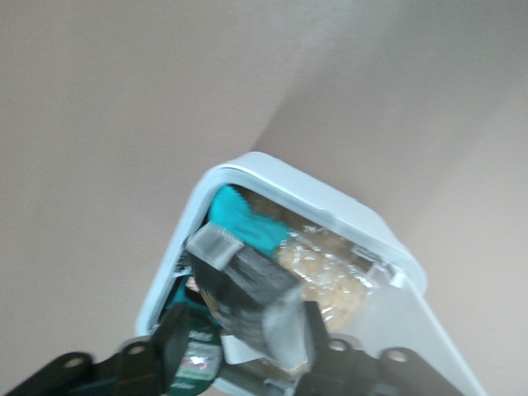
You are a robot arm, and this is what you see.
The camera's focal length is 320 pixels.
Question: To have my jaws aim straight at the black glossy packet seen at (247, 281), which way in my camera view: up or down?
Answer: up

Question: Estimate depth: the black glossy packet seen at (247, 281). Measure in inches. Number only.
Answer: 6.1

